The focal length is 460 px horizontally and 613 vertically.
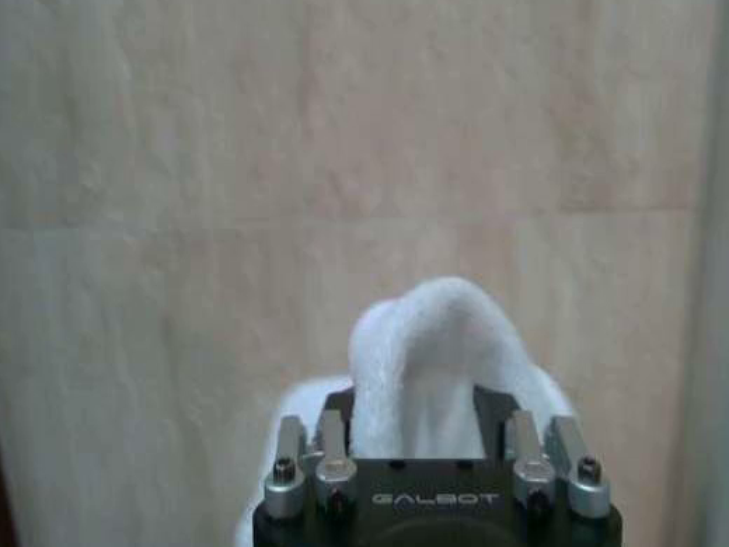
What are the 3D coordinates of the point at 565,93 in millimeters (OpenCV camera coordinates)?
(123, -83, 265)

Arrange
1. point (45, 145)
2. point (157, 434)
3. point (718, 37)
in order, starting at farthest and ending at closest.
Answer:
point (157, 434)
point (45, 145)
point (718, 37)

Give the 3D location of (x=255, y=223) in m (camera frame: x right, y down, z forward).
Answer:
(-0.071, -0.025, 0.301)

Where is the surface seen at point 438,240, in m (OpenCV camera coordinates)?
(0.048, -0.016, 0.291)

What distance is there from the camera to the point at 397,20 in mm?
267

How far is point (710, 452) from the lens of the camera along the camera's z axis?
26.7 centimetres

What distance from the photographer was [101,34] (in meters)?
0.288

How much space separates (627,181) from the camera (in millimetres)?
272

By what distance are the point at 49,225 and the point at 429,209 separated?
25.6 cm

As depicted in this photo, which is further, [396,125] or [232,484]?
[232,484]

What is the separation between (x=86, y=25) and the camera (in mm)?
288

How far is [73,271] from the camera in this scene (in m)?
0.322

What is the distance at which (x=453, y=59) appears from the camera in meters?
0.268

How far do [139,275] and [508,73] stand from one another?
262 mm

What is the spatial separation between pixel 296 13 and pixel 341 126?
0.057 metres

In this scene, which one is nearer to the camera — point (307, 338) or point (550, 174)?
point (550, 174)

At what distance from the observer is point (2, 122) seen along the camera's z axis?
0.307 m

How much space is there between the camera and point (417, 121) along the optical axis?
27.8 centimetres

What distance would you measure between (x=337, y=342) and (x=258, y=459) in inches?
3.58

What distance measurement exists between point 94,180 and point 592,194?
32.4 cm

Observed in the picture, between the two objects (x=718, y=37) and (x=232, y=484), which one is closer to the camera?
(x=718, y=37)

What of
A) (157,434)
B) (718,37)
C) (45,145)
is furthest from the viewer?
(157,434)

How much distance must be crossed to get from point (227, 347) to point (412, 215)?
0.145 meters
